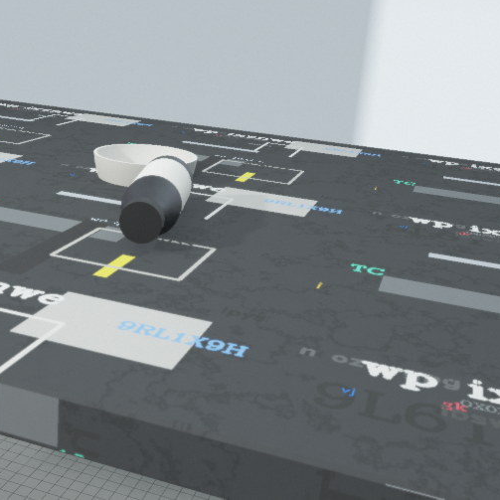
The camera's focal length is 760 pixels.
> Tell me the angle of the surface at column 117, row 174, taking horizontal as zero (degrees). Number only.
77
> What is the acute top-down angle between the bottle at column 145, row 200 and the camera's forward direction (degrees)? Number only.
0
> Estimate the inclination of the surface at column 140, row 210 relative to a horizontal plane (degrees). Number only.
90
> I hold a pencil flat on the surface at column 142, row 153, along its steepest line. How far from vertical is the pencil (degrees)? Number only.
11
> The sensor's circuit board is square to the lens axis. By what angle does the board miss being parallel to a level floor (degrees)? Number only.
72
